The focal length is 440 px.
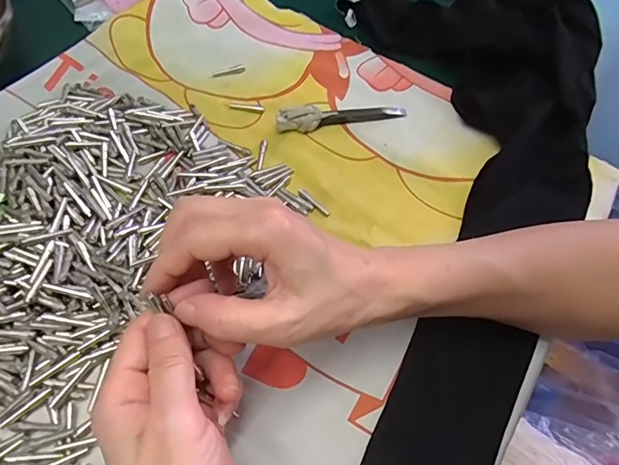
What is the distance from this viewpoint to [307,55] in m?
0.405

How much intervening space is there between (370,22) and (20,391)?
0.399 meters

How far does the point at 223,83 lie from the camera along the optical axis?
1.256 feet

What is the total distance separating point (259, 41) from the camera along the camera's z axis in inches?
16.22

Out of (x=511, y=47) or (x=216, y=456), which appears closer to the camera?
(x=216, y=456)

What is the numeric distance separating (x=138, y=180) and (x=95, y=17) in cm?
19.8

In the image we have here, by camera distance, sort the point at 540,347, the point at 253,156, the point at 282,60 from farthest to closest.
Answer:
the point at 282,60 → the point at 253,156 → the point at 540,347

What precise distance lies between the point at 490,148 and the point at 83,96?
32.8 centimetres

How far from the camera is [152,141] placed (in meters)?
0.341

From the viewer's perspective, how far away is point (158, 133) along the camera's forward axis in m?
0.344

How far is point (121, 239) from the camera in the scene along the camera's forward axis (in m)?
0.289

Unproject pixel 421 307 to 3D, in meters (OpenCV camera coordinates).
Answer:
(0.058, 0.038, 0.228)

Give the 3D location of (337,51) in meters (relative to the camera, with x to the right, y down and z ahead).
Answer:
(0.026, -0.166, 0.408)

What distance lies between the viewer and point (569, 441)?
26.97 inches

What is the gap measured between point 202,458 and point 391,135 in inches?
10.74

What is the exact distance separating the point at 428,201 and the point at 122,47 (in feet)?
0.954

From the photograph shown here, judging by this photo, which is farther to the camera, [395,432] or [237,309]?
[395,432]

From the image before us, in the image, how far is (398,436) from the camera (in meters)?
0.249

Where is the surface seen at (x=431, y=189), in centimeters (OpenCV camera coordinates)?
(9.1, -3.2, 33.2)

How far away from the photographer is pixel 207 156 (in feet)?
1.096

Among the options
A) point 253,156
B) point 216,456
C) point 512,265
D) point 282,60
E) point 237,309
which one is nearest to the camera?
point 216,456

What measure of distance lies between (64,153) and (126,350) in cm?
19.1
